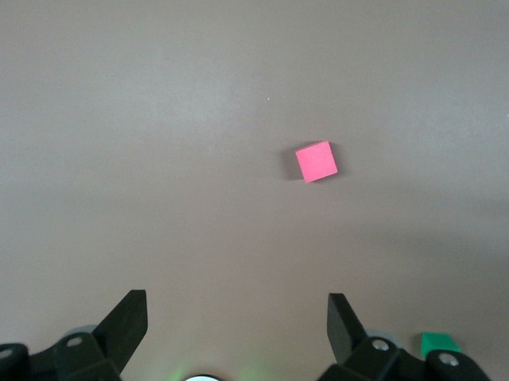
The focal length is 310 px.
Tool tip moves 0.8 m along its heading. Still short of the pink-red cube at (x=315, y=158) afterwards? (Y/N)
N

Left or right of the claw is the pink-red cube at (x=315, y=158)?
right

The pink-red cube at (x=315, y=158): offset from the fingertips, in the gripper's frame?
right: 0.113 m; up: 0.091 m; forward: 0.390 m

